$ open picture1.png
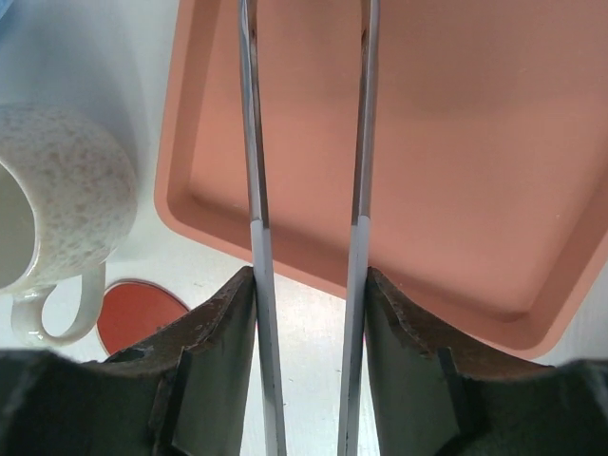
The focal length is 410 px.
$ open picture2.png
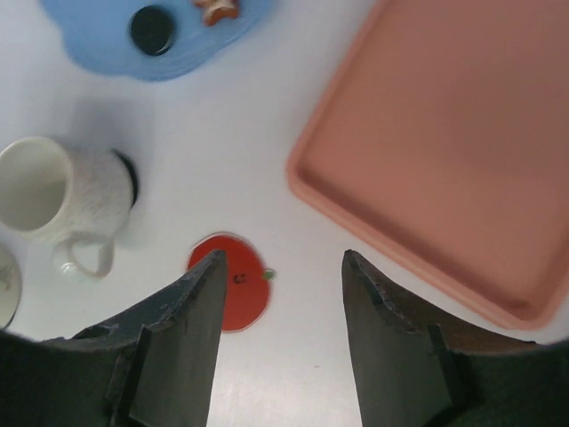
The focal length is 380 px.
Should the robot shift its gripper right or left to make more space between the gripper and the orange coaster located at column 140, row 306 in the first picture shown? right
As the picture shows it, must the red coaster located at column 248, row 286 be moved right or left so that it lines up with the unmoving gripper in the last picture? right
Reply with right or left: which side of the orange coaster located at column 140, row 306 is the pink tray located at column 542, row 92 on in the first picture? right
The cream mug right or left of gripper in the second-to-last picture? left
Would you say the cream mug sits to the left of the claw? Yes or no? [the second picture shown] yes
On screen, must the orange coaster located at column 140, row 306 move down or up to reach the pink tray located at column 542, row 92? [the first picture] up
